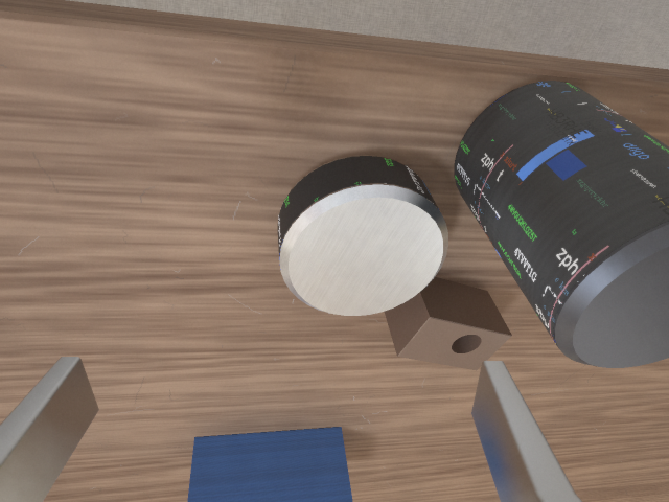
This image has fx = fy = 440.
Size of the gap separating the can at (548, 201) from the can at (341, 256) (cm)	1.4
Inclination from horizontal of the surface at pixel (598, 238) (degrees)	90
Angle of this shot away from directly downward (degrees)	41
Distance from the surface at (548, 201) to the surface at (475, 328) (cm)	11.9
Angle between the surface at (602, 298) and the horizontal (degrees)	1
